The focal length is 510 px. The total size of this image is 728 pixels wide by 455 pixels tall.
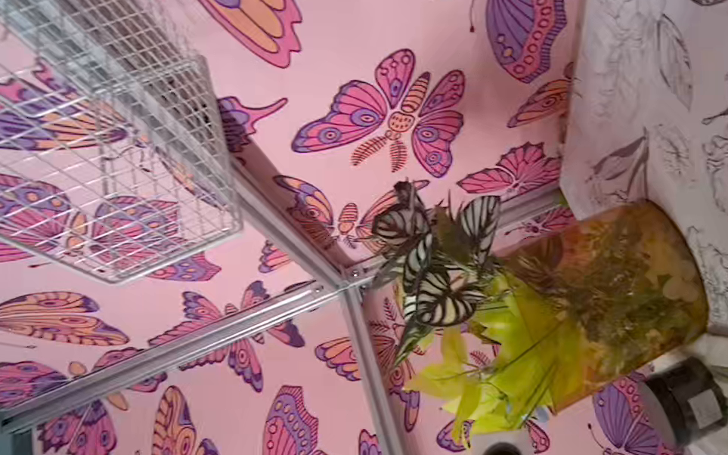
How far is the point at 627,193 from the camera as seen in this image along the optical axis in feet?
1.666

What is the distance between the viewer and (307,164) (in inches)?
25.07

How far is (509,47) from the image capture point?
21.21 inches

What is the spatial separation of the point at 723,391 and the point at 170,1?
56.4cm

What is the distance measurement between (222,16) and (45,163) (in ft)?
0.726

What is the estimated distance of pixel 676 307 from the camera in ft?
1.355

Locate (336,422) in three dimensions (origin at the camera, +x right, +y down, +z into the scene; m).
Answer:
(-0.033, 0.287, 0.842)

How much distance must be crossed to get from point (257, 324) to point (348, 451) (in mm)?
247

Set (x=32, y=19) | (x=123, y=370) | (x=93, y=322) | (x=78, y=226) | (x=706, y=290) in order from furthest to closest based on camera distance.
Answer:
(x=123, y=370)
(x=93, y=322)
(x=78, y=226)
(x=706, y=290)
(x=32, y=19)

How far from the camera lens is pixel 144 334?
902mm

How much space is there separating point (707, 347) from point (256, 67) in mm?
483

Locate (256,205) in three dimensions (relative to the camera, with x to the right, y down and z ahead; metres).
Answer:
(-0.109, -0.023, 0.615)

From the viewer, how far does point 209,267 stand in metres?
0.785

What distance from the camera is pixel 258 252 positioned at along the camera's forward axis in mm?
780

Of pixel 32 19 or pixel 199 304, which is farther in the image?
pixel 199 304

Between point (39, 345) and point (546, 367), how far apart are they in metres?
0.717

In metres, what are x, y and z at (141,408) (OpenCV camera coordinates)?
(-0.341, 0.274, 0.949)

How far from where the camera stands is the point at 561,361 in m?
0.423

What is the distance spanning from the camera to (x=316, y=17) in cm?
46.5

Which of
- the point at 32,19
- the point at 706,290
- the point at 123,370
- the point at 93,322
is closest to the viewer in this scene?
the point at 32,19

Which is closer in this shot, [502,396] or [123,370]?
[502,396]

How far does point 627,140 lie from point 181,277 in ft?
2.003

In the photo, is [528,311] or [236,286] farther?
[236,286]
